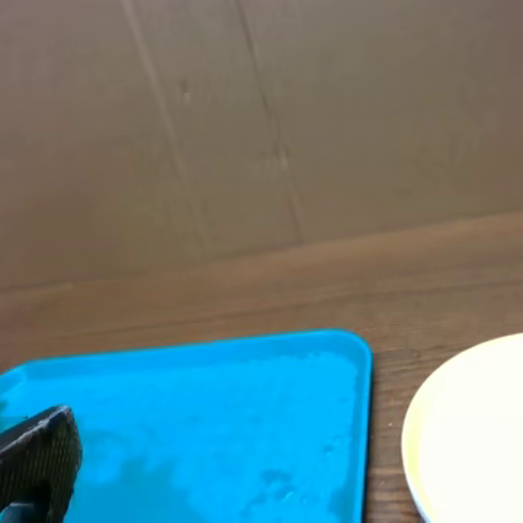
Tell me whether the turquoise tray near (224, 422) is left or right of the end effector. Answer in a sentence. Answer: To line up with the turquoise tray near (224, 422), the gripper must shift left.
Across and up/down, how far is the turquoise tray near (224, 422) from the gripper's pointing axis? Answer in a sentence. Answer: The sideways and vertical offset from the gripper's axis to the turquoise tray near (224, 422) is 6.3 centimetres to the left and 20.0 centimetres down.
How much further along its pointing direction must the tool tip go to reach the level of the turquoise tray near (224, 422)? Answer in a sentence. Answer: The fingertips would draw level with the turquoise tray near (224, 422) after a forward move of 21.3 centimetres.
